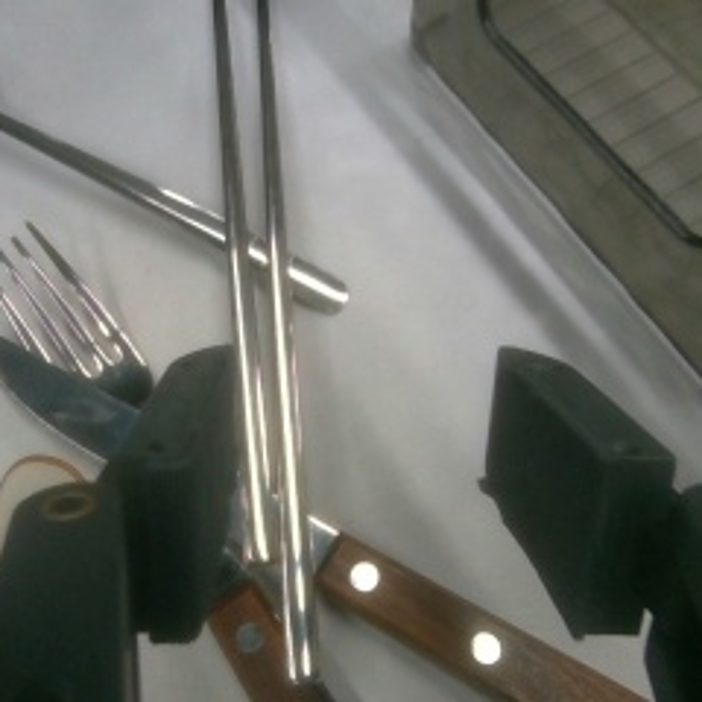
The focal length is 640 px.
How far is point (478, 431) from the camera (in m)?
0.154
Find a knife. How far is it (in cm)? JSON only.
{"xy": [487, 650], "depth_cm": 12.7}
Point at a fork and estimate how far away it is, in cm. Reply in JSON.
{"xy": [80, 343], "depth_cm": 17.0}
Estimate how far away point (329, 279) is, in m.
0.170
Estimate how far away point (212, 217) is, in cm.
18.0
